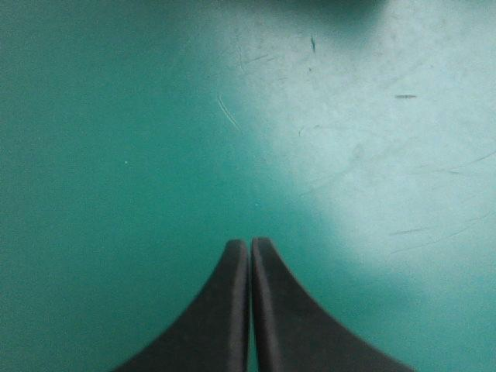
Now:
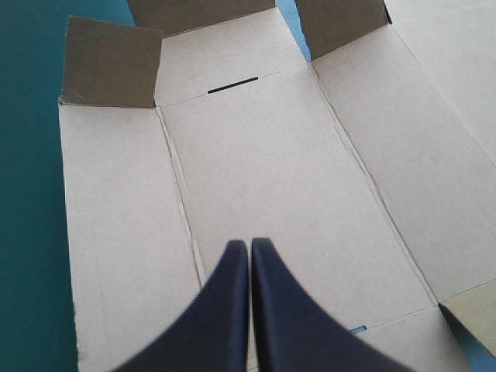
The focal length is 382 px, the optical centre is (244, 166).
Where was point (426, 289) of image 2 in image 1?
out of view
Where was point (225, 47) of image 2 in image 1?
out of view
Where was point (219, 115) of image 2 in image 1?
out of view
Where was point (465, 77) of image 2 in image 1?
out of view
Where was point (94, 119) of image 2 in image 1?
out of view
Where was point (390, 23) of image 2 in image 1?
out of view
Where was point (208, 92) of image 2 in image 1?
out of view
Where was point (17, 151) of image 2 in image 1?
out of view
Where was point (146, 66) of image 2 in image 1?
out of view
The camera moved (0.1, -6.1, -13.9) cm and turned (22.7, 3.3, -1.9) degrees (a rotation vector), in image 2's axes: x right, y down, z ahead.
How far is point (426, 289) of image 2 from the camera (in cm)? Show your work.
In image 1: out of view, so can't triangulate
Estimated depth: about 31.7 cm
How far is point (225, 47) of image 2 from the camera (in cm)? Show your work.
In image 1: out of view, so can't triangulate
Estimated depth: about 46.9 cm
